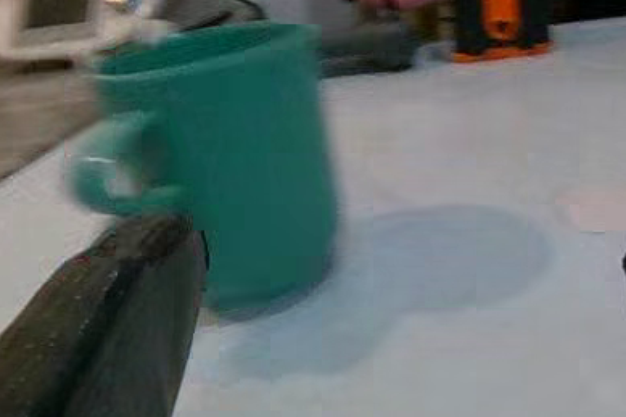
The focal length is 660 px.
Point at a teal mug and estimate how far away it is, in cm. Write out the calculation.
Pixel: (214, 121)
Edge pixels: (72, 186), (329, 156)
Span in pixels = √((329 - 72)² + (186 - 156)²) = 259 px
Actual span ≈ 8.9 cm
Depth = focal length × actual span / span in pixels = 660 × 8.9 / 259 = 22.7 cm
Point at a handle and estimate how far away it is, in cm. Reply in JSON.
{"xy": [113, 140], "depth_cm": 19.3}
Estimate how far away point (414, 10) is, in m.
0.596
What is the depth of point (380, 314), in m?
0.242
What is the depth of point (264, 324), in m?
0.248
